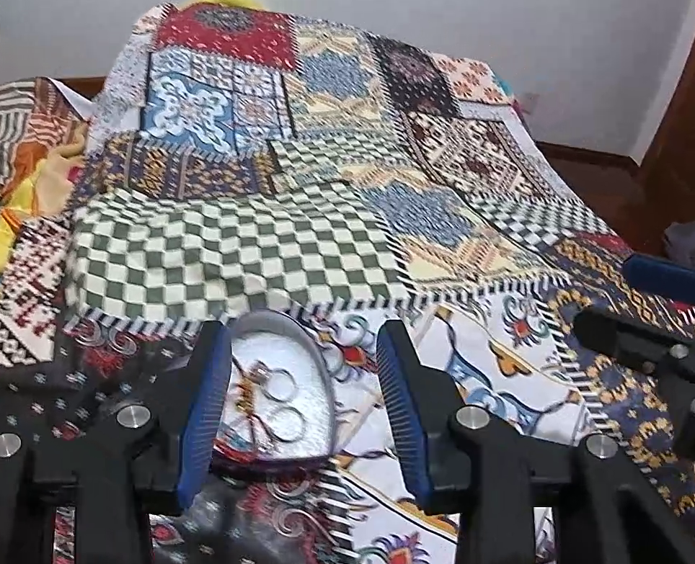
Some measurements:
**Question:** Work out how far the spot at pixel column 624, row 179 is from the camera's viewpoint. I need it in mm. No need to be exact.
**Answer:** ~1956 millimetres

**Question:** what is distance between the spot at pixel column 412, row 83 and the bed at column 305, row 162
I need it in mm. No need to be exact. Not visible? Then just say "skip".
**Answer:** ~333 millimetres

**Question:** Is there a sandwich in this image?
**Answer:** No

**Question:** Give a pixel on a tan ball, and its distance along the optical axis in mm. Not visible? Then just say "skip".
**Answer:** skip

**Question:** The spot at pixel column 96, row 56 and the heart-shaped silver tin at column 298, row 356: distance, in mm? No need to be exact. Not visible? Then just say "skip".
**Answer:** ~1518 millimetres

